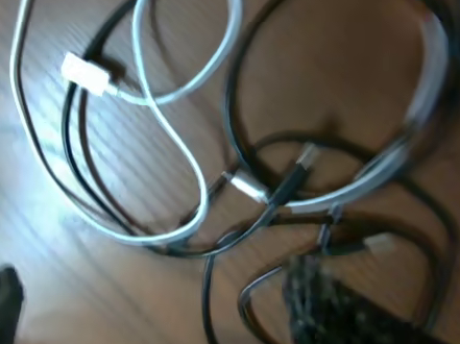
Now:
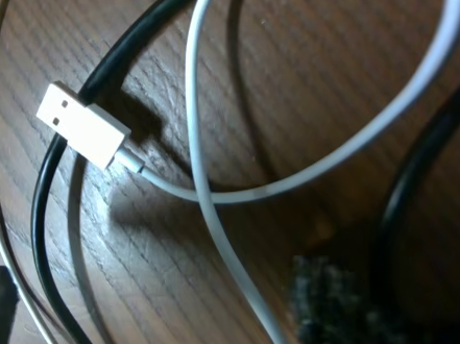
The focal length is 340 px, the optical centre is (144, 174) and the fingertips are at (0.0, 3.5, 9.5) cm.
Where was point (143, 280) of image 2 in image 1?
[124, 156]
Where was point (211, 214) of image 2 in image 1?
[155, 109]
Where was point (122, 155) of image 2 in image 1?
[108, 86]
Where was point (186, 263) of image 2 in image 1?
[146, 142]
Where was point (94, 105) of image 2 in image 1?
[91, 60]
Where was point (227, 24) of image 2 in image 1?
[151, 18]
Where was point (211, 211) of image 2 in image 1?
[155, 108]
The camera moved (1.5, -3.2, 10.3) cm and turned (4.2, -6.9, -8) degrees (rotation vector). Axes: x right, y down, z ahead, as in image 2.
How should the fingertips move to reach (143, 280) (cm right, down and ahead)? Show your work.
Same point in image 1: (124, 156)
Lens distortion: small
Without the rotation = (124, 156) rotated by (-4.2, 6.9, 8) degrees = (166, 181)
Parallax in y = 181 − 280 = -99 px
Pixels from centre = 181 − 174 = 7 px
Depth = (focal length × move down − pixels from centre × move ahead) ÷ parallax = (340 × (-3.2) − 7 × 10.3) ÷ (-99) = (-1088 − 72.1) ÷ (-99) = -1160.1 ÷ (-99) = 11.7 cm
Right of the camera = (x − centre x) × depth ÷ focal length = (143 − 144) × 11.7 ÷ 340 = 0.0 cm
Down from the camera = (y − centre y) × depth ÷ focal length = (280 − 174) × 11.7 ÷ 340 = 3.6 cm
Offset = (right, down, depth) − fingertips = (0.0, 3.6, 11.7) − (0.0, 3.5, 9.5) = (0.0, 0.1, 2.2) cm
Between the fingers? no
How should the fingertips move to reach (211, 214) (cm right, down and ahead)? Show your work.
Same point in image 1: (155, 109)
Lens distortion: small
Without the rotation = (155, 109) rotated by (-4.2, 6.9, 8) degrees = (203, 139)
Parallax in y = 139 − 214 = -75 px
Pixels from centre = 139 − 174 = -35 px
Depth = (focal length × move down − pixels from centre × move ahead) ÷ parallax = (340 × (-3.2) − (-35) × 10.3) ÷ (-75) = (-1088 − (-360.5)) ÷ (-75) = -727.5 ÷ (-75) = 9.7 cm
Right of the camera = (x − centre x) × depth ÷ focal length = (211 − 144) × 9.7 ÷ 340 = 1.9 cm
Down from the camera = (y − centre y) × depth ÷ focal length = (214 − 174) × 9.7 ÷ 340 = 1.1 cm
Offset = (right, down, depth) − fingertips = (1.9, 1.1, 9.7) − (0.0, 3.5, 9.5) = (1.9, -2.4, 0.2) cm
Between the fingers? no
